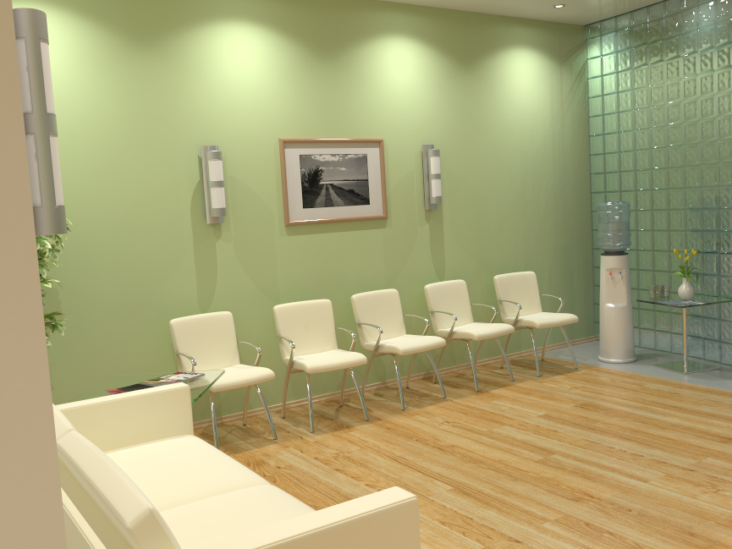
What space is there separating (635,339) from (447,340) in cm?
239

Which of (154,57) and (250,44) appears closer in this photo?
(154,57)

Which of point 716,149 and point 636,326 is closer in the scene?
point 716,149

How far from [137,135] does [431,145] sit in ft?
8.57

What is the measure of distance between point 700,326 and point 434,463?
3.60 m

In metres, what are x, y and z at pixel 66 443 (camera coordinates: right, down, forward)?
(-1.02, 0.58, 2.58)

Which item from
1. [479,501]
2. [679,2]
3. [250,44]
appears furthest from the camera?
[679,2]

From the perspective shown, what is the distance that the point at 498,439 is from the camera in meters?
5.01

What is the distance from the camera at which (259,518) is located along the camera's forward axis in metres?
2.70

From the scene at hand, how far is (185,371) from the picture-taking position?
15.9 feet

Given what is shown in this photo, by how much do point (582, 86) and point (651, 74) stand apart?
0.83m

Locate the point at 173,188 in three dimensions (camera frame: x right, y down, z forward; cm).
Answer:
(-141, -63, 554)

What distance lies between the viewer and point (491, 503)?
3.97m

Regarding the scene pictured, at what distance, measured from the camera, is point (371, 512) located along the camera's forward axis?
216 cm

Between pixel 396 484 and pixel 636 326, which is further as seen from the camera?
pixel 636 326

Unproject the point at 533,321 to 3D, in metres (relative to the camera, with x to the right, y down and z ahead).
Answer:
(1.49, 0.41, 6.64)

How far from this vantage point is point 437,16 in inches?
267

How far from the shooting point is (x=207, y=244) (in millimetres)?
5703

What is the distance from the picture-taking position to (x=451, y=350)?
7047 mm

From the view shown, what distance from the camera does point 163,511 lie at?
290cm

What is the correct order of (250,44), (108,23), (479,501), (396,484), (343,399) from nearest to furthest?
1. (479,501)
2. (396,484)
3. (108,23)
4. (250,44)
5. (343,399)

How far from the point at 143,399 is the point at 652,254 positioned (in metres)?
5.40

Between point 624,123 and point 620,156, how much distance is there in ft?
1.11
